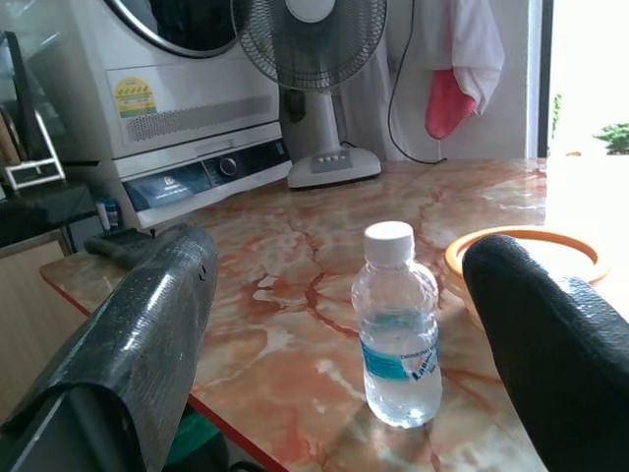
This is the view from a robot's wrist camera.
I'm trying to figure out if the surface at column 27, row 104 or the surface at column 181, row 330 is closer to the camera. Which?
the surface at column 181, row 330

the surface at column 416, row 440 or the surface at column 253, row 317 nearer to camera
the surface at column 416, row 440

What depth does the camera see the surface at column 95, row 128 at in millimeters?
960 millimetres

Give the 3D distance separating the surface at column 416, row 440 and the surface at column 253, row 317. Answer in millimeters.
233 millimetres

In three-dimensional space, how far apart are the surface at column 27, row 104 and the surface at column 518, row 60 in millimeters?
1146 millimetres

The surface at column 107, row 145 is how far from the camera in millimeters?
953 millimetres

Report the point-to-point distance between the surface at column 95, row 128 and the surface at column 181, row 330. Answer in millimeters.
1061 millimetres

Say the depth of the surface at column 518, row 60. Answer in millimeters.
943 millimetres

